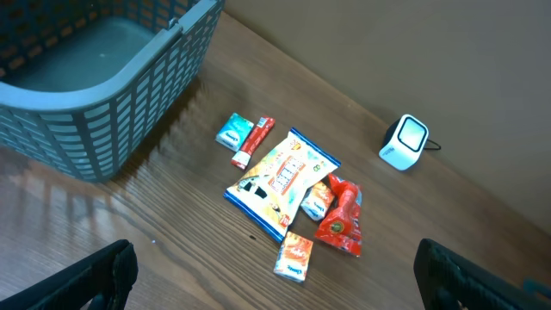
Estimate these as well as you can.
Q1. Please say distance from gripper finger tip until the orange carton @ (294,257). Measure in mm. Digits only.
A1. 425

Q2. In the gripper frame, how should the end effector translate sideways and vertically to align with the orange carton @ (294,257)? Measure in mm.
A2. right: 33, then down: 307

